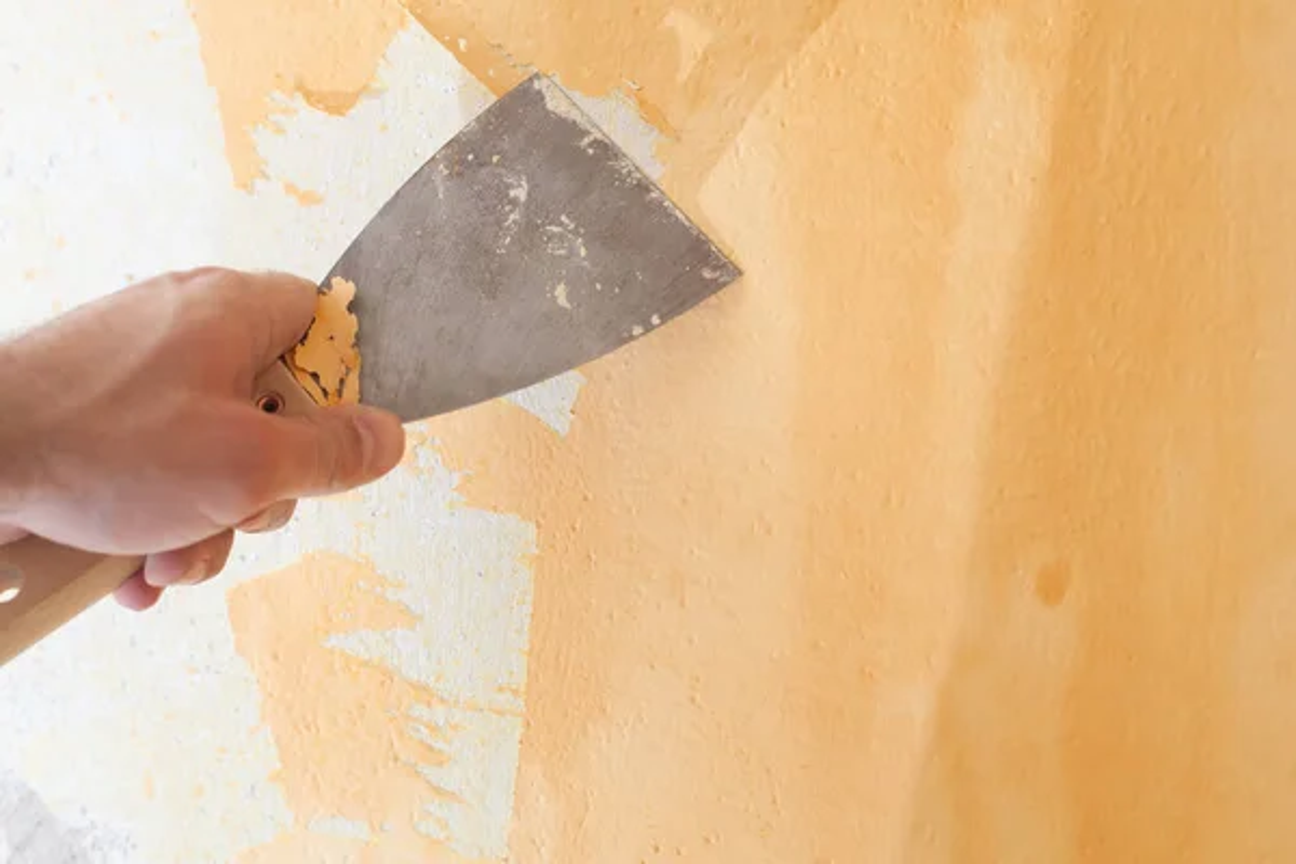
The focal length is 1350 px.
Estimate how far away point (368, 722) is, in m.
0.470
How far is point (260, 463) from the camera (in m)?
0.359
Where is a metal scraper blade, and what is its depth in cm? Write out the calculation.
Position in the image: (519, 258)
Edges: (363, 335), (662, 193)
Size in pixels = sqrt((662 - 363)^2 + (335 - 193)^2) = 331 px
True size ≈ 9.8 cm
Distance = focal length * true size / size in pixels = 1350 * 9.8 / 331 = 40.0 cm
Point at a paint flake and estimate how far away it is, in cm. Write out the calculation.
Position in the image: (331, 348)
Edges: (325, 405), (338, 277)
Size in pixels = sqrt((338 - 325)^2 + (405 - 277)^2) = 129 px
True size ≈ 3.9 cm
Distance = focal length * true size / size in pixels = 1350 * 3.9 / 129 = 40.8 cm
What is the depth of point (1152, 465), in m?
0.371
